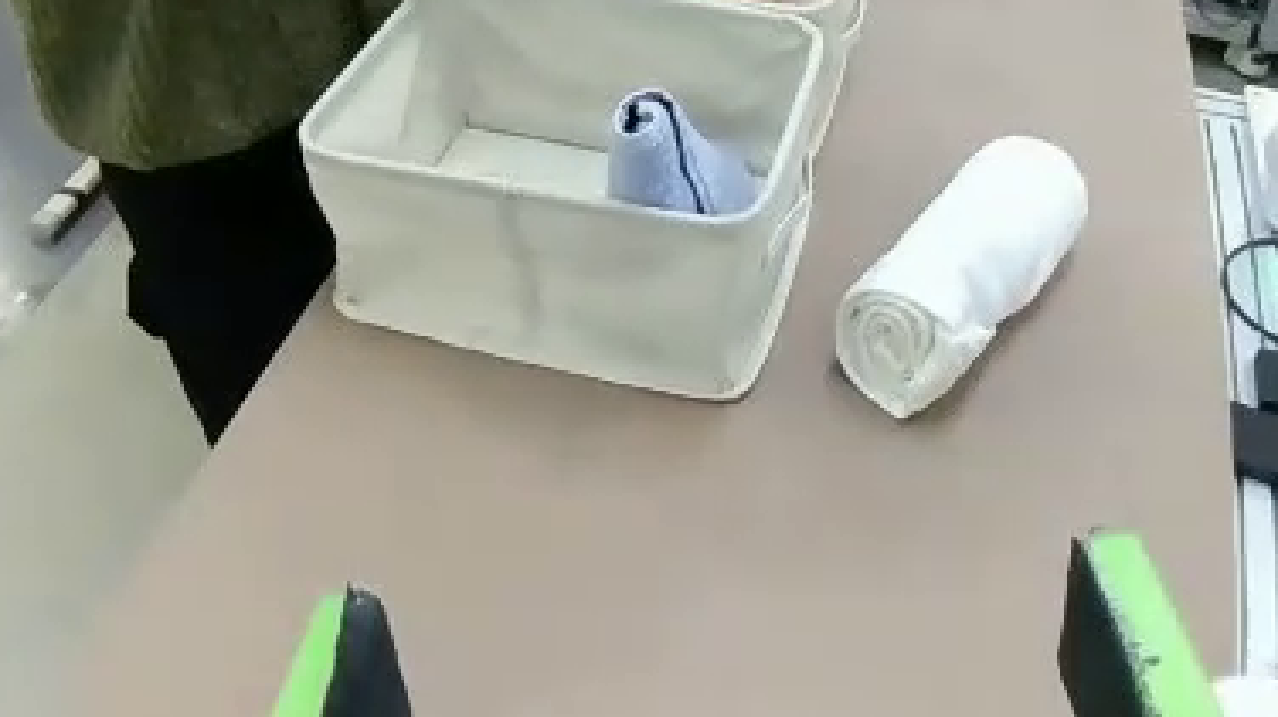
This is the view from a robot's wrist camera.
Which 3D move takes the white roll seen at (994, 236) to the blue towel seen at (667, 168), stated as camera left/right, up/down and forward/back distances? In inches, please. Left 8.0in, up 1.4in and back 2.9in
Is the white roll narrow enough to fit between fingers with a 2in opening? No
